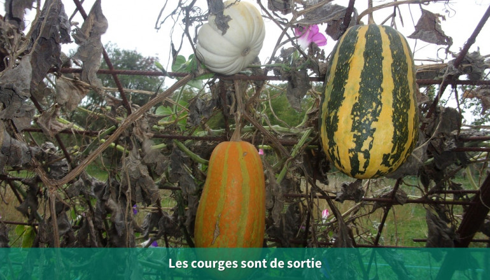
Question: From where this photo was taken, how far away is the orange striped squash @ (232, 199)? Use a full sentence.
Answer: The orange striped squash @ (232, 199) lies at roughly 0.726 m from the camera.

Question: From where this photo was taken, how far away is the purple flower @ (309, 36)? Use a full sentence.
Answer: The purple flower @ (309, 36) lies at roughly 0.815 m from the camera.

Question: From where this photo was taken, how far away is the green and yellow striped squash @ (370, 102)? Use a full sentence.
Answer: The green and yellow striped squash @ (370, 102) lies at roughly 0.662 m from the camera.

Question: From where this photo was taken, how far away is pixel (241, 166)? Use a full sentence.
Answer: Pixel (241, 166) lies at roughly 0.738 m from the camera.

Question: From where this photo was taken, how far away is pixel (314, 156)? Use a full sentence.
Answer: Pixel (314, 156) lies at roughly 0.943 m from the camera.

